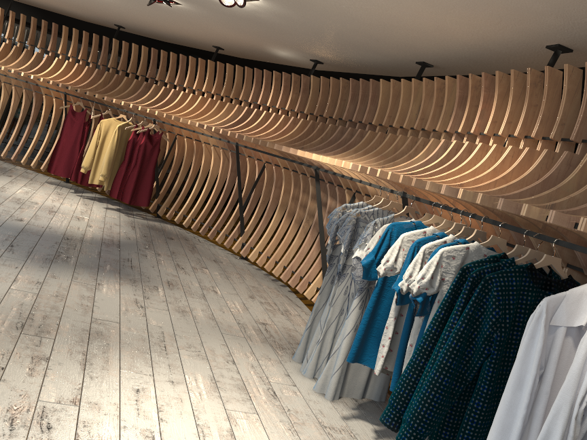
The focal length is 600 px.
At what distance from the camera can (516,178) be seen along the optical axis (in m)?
3.99

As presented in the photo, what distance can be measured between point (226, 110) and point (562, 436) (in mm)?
7174

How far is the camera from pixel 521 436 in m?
2.36

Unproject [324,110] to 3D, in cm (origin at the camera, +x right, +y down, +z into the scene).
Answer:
(38, -135, 736)

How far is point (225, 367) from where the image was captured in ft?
13.2

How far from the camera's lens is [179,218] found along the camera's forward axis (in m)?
8.79

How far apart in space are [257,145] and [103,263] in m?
2.69

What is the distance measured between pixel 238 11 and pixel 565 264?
4370mm

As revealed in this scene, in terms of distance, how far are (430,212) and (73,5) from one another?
7209mm

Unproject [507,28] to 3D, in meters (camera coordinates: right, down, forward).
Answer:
(1.53, -1.37, 4.24)

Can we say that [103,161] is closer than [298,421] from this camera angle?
No

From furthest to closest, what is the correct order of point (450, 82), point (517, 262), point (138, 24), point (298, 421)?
point (138, 24) → point (450, 82) → point (298, 421) → point (517, 262)

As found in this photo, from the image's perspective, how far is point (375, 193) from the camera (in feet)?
18.9

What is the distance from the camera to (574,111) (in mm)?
3809

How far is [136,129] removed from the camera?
8557 mm

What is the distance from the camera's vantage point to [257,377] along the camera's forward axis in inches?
158

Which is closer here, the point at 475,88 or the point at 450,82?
the point at 475,88

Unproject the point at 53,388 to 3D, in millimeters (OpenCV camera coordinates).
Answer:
(-1211, 846, 3078)

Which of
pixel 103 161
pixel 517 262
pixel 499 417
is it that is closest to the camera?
pixel 499 417

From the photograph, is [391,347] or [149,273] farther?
[149,273]

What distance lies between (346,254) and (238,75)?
5.10 metres

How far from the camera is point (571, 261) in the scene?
333 cm

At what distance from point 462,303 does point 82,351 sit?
7.34ft
